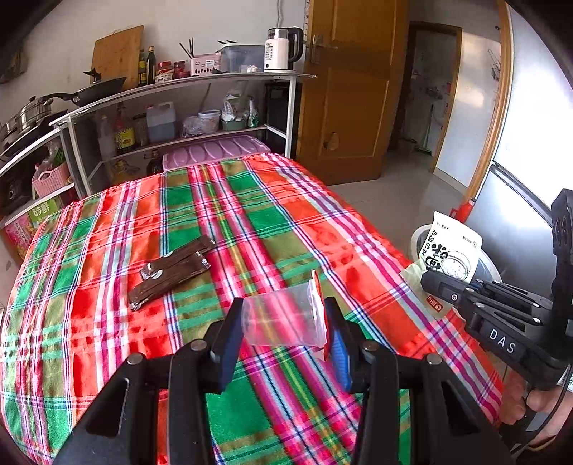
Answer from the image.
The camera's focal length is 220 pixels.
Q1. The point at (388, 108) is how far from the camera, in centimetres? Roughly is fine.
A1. ~120 centimetres.

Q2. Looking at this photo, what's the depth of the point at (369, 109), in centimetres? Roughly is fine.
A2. ~116 centimetres.

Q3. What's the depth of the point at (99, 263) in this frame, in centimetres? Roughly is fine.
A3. ~20 centimetres.

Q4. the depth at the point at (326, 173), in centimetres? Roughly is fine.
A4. ~137 centimetres.

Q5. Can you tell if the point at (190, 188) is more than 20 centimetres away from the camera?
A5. Yes.

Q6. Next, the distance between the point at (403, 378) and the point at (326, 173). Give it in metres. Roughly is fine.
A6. ~1.43 metres.

